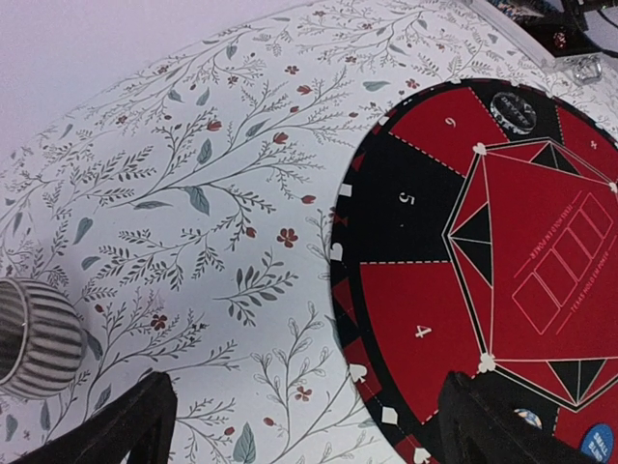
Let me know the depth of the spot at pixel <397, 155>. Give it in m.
0.299 m

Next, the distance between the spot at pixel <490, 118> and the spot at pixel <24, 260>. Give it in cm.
54.1 cm

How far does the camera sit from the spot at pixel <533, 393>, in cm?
20.2 cm

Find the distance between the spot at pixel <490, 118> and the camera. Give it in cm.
32.0 cm

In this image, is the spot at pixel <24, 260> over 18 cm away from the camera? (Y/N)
Y

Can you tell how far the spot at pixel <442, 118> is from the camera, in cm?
31.9 cm

